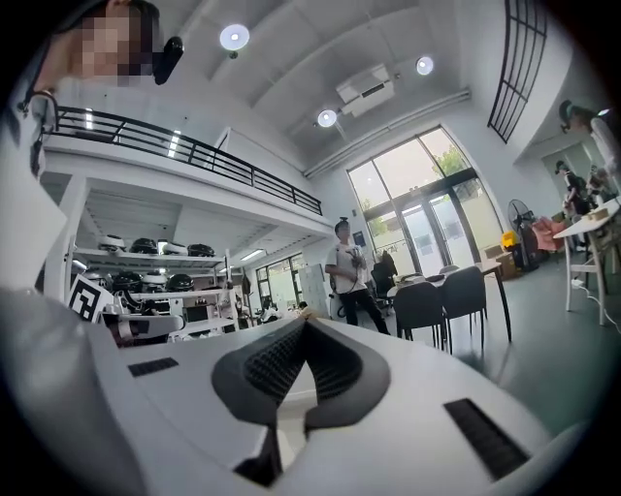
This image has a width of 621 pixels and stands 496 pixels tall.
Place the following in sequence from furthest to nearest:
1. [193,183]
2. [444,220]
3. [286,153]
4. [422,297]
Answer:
1. [286,153]
2. [444,220]
3. [193,183]
4. [422,297]

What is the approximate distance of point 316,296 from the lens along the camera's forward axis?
14.003ft

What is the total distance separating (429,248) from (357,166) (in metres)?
3.40

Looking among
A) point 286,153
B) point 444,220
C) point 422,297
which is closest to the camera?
point 422,297

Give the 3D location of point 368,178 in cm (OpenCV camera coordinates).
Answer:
(188.1, -216.5, 426.5)

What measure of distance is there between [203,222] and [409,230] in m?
5.01

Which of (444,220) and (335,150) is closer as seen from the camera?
(444,220)

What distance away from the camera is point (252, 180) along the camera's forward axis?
282.6 cm

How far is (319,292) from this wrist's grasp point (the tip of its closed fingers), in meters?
4.33

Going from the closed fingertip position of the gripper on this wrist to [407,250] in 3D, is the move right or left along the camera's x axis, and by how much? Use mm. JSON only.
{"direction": "right", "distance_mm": 2598}

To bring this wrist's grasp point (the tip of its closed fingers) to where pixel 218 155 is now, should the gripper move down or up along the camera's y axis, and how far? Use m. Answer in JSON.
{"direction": "up", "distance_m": 2.070}

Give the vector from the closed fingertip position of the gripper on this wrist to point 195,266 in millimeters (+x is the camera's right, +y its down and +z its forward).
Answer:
(-1789, 271, 1869)

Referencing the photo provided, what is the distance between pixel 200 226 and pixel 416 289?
3.80 metres

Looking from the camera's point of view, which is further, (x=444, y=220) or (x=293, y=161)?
(x=293, y=161)

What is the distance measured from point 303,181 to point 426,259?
4467mm

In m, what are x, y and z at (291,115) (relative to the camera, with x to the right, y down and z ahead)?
(-0.541, -4.015, 3.612)

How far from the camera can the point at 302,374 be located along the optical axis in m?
0.28

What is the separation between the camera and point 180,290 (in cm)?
135.7

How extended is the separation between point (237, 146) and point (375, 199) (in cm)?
408.8

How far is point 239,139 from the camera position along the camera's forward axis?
316.1 cm

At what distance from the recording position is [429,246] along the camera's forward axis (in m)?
3.18

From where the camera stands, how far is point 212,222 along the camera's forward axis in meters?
2.80

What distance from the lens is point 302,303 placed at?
4013 millimetres

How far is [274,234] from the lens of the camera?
431.6cm

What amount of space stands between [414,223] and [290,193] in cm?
351.5

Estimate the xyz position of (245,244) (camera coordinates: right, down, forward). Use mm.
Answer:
(-1953, -55, 4261)

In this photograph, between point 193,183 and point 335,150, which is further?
point 335,150
